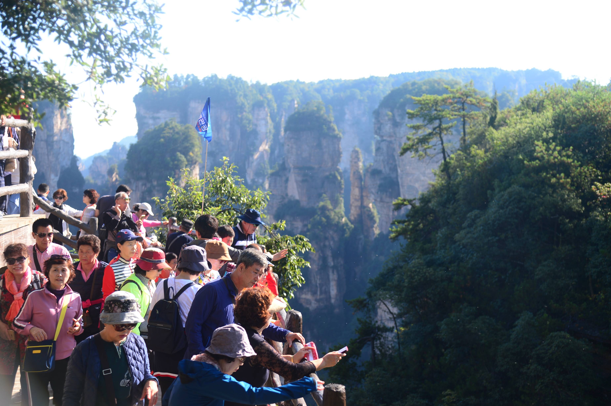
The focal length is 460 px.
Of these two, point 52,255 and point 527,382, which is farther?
point 527,382

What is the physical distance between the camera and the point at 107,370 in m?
2.58

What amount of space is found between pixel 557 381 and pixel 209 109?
37.2ft

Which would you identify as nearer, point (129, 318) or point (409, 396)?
point (129, 318)

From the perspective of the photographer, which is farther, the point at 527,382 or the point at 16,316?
the point at 527,382

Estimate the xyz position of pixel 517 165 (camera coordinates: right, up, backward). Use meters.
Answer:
(9.20, 1.63, -19.78)

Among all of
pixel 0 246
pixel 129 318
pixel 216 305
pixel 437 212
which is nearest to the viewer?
pixel 129 318

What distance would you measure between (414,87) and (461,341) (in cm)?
5244

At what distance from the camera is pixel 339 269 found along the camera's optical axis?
5725 cm

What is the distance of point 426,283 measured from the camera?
19.3 meters

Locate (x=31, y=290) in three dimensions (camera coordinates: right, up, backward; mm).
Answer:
(-2201, -707, -3668)

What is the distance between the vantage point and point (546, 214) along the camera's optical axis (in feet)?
56.5

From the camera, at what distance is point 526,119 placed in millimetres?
23406

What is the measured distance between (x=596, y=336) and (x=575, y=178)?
595 cm

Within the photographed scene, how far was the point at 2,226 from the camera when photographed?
5059 mm

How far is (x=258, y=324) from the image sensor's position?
272 centimetres

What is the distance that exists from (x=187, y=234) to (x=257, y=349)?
416cm

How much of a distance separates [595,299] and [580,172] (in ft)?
16.8

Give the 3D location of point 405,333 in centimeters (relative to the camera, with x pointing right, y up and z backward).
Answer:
(431, -561, -1961)

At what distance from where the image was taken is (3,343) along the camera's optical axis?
3.63 m

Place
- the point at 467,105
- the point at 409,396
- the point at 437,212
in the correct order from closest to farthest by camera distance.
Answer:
the point at 409,396 → the point at 437,212 → the point at 467,105

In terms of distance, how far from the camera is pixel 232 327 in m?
2.32

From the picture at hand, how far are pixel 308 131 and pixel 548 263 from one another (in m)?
54.6
